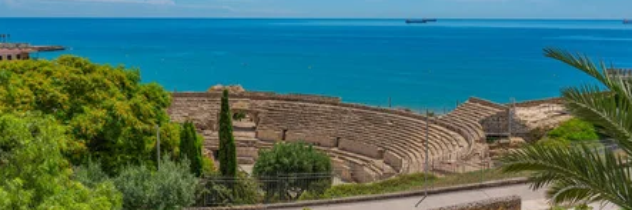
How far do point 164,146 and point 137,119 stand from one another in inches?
69.5

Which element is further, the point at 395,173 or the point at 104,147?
the point at 395,173

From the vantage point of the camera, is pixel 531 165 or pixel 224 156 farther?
pixel 224 156

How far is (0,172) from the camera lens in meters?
8.17

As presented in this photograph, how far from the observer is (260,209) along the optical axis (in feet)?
72.9

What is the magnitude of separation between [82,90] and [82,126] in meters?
1.77

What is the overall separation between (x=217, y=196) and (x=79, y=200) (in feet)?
45.8

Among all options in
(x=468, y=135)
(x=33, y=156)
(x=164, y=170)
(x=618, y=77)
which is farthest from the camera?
(x=468, y=135)

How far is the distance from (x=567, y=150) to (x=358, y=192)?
687 inches

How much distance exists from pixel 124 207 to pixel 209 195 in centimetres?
677

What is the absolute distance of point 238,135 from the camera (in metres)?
42.3

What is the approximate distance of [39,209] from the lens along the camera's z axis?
7905mm

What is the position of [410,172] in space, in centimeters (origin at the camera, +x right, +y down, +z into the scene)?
(435, 310, 2957)

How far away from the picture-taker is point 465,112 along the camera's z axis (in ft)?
129

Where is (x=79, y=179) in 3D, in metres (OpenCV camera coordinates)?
(-5.92, 1.86, 16.43)

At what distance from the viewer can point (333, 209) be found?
2153cm

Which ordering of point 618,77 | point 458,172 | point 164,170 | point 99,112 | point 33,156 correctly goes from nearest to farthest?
point 618,77, point 33,156, point 164,170, point 99,112, point 458,172

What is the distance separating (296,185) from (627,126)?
20.0m

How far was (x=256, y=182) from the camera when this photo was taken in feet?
80.5

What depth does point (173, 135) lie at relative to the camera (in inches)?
1007

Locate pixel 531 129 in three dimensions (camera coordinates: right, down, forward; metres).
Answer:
(11.73, 1.32, 34.55)

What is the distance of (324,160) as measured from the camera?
2746 centimetres

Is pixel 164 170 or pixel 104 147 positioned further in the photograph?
pixel 104 147
